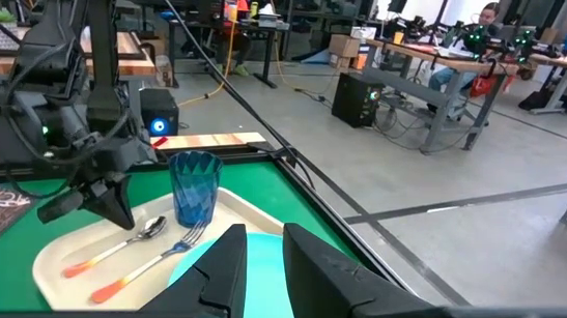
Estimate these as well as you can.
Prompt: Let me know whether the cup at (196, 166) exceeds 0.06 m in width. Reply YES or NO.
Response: YES

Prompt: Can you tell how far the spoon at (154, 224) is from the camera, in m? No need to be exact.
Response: 0.57 m

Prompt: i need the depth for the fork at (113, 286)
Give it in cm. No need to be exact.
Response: 46 cm

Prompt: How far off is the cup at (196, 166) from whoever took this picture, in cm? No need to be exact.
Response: 59 cm

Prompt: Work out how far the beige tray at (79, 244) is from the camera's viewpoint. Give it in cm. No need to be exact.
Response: 52 cm

